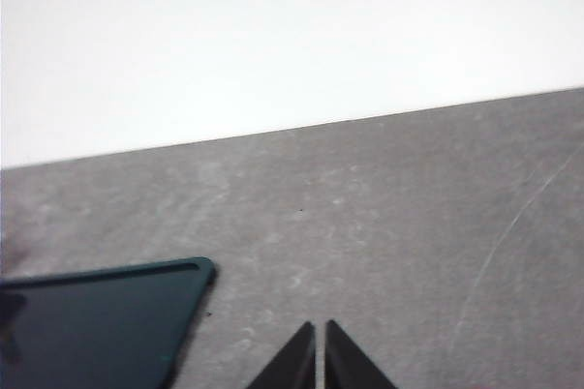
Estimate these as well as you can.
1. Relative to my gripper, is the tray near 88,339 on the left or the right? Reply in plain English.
Relative to the end effector, the tray near 88,339 falls on the left.
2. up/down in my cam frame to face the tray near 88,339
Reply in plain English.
Aiming the end effector at the tray near 88,339 requires, in the camera image, a move down.
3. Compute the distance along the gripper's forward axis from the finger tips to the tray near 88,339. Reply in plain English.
In the pointing direction, the distance still to close between the jaws and the tray near 88,339 is 18.1 centimeters.
